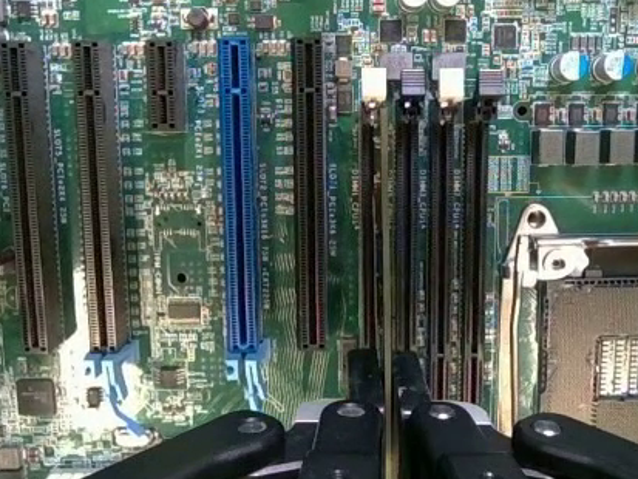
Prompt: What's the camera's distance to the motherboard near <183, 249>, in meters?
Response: 0.186

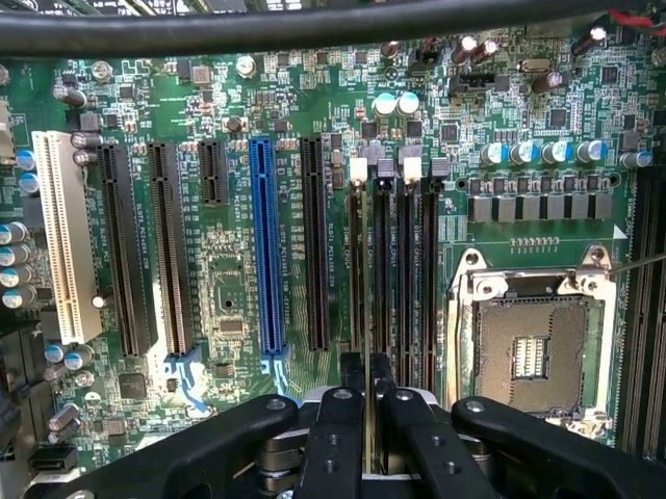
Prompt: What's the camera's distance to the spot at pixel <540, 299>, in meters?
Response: 0.181

